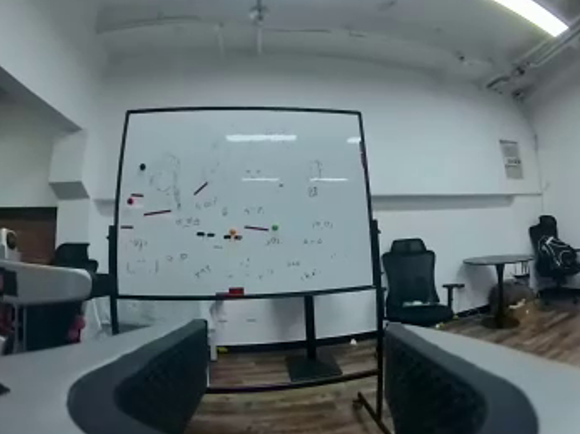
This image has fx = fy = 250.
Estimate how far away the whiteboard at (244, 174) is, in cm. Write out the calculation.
Physical span ≈ 90.2 cm
Endpoints: (244, 109), (244, 294)
Span in pixels = 294 - 109 = 185 px
Distance from the camera = focal length * physical span / span in pixels = 250 * 90.2 / 185 = 121.9 cm
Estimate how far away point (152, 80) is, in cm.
242.2
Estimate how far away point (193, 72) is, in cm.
249.4
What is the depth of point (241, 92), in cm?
252.8
